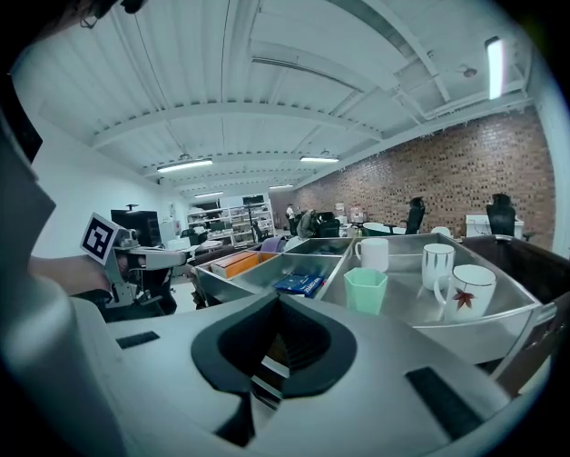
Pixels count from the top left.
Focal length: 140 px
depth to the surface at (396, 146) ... 239.5 cm
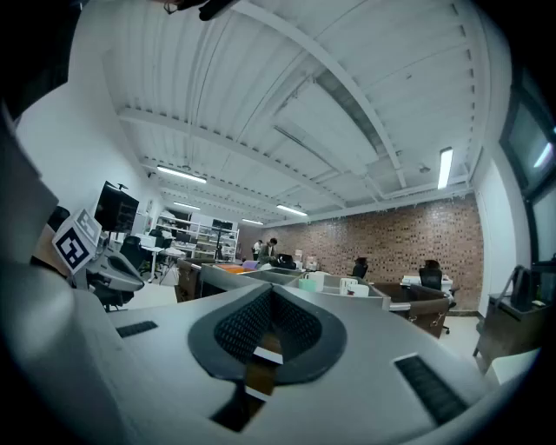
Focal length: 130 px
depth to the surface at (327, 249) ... 405.6 cm
